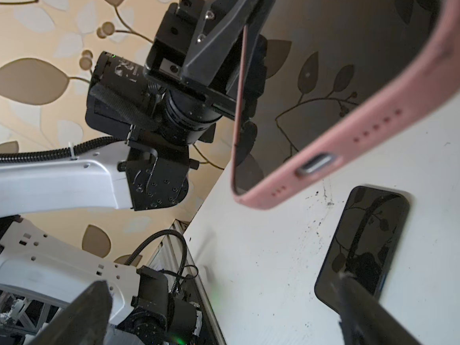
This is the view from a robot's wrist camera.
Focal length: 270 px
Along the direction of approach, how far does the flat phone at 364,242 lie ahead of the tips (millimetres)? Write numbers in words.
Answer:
One hundred seventy-seven millimetres
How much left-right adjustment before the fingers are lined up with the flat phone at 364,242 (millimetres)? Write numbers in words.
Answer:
Right: one hundred seventy-five millimetres
